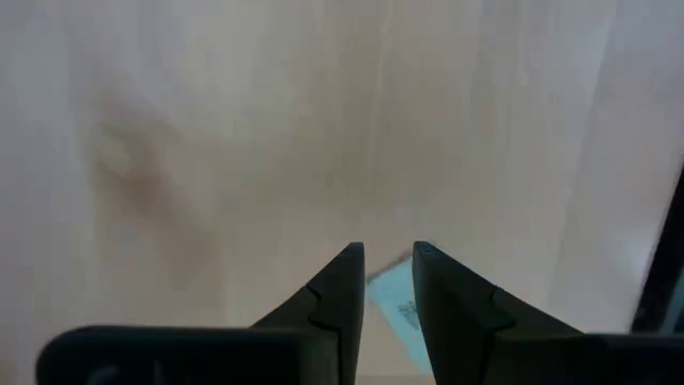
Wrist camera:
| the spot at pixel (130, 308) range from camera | 14.5 cm. |
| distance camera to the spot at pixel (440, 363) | 7.9 cm. |
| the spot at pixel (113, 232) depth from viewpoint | 13.5 cm. |
